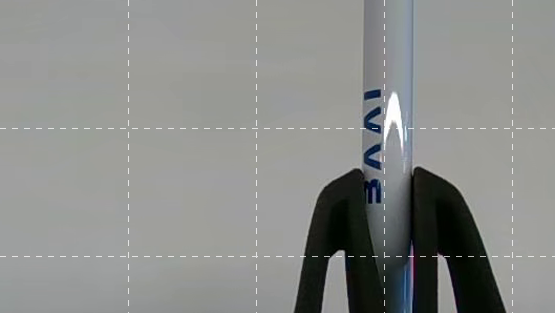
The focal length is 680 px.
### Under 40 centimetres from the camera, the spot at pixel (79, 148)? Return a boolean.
true

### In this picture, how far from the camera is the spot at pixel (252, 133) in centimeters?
approximately 27.6 centimetres

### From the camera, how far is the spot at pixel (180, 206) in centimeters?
approximately 26.3 centimetres

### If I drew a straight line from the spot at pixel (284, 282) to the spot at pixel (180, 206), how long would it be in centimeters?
approximately 5.0 centimetres

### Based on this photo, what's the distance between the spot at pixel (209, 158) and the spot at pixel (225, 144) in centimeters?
approximately 0.9 centimetres

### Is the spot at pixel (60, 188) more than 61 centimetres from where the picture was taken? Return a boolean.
false

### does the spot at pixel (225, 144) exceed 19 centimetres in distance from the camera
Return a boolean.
true

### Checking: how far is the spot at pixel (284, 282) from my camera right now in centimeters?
approximately 26.4 centimetres

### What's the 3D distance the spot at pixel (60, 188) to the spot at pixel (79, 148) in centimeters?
approximately 1.7 centimetres

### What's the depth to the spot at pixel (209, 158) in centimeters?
approximately 27.0 centimetres

